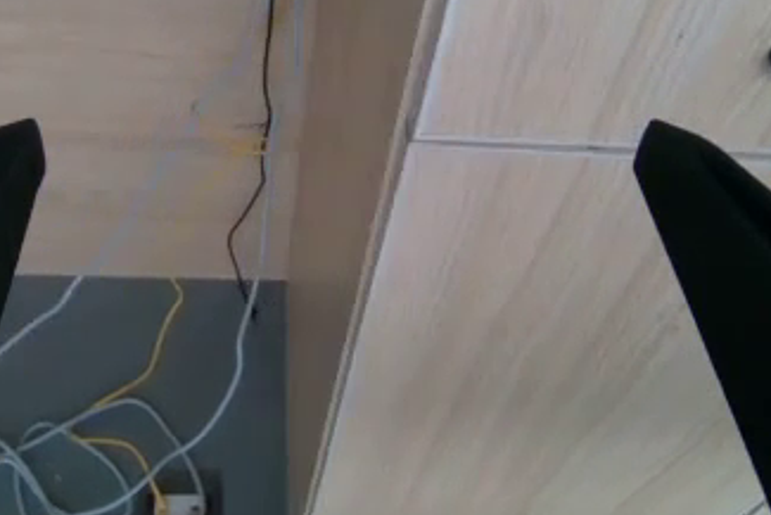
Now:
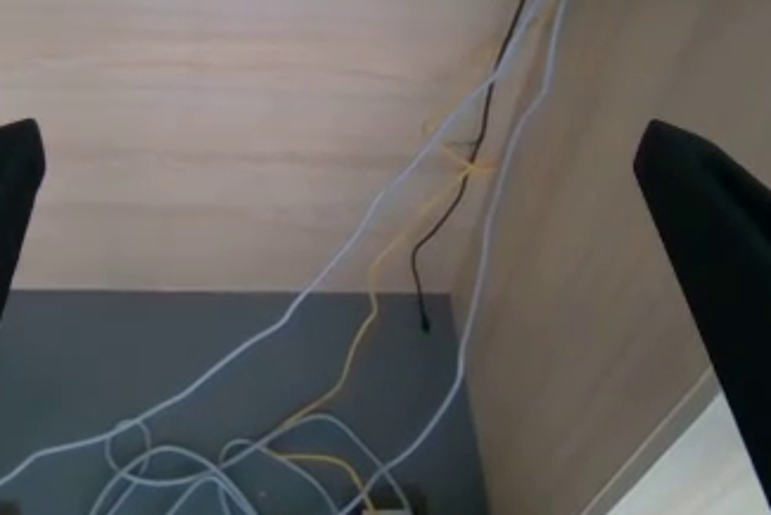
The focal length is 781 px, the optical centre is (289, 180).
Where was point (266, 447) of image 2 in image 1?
[69, 430]
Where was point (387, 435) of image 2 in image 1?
[188, 420]
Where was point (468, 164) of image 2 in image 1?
[259, 147]
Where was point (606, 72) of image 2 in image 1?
[313, 49]
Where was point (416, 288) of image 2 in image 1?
[235, 274]
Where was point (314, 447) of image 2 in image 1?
[116, 431]
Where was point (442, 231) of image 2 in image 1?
[254, 216]
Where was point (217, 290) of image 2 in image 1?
[46, 272]
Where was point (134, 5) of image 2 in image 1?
out of view
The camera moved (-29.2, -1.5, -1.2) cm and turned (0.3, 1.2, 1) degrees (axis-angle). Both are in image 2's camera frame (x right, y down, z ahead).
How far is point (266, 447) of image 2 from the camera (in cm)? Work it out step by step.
In image 1: (69, 430)
Lens distortion: small
Corrected for the turn = (69, 430) rotated by (-0.3, -1.2, -1) degrees = (55, 440)
Disparity in x = 55 - 266 = -211 px
Pixels from centre = 55 - 289 = -234 px
Depth = (focal length * move right - pixels from centre * move ahead) / disparity = (781 * (-29.2) - (-234) * (-1.2)) / (-211) = (-22805.2 - 280.8) / (-211) = -23086 / (-211) = 109.4 cm
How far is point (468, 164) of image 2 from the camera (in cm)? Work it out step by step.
In image 1: (259, 147)
Lens distortion: small
Corrected for the turn = (259, 147) rotated by (-0.3, -1.2, -1) degrees = (242, 152)
Disparity in x = 242 - 468 = -226 px
Pixels from centre = 242 - 289 = -47 px
Depth = (focal length * move right - pixels from centre * move ahead) / disparity = (781 * (-29.2) - (-47) * (-1.2)) / (-226) = (-22805.2 - 56.4) / (-226) = -22861.6 / (-226) = 101.2 cm
